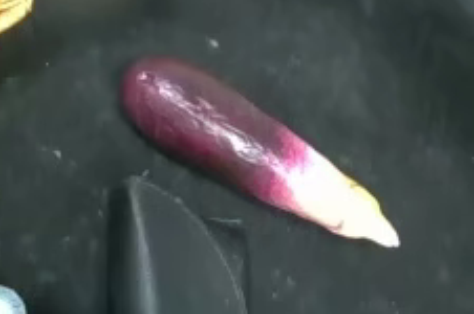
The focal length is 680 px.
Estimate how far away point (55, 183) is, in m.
0.341
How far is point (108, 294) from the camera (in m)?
0.318
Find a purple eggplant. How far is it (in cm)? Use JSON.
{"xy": [191, 114], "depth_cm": 34.2}
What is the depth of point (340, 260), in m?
0.367
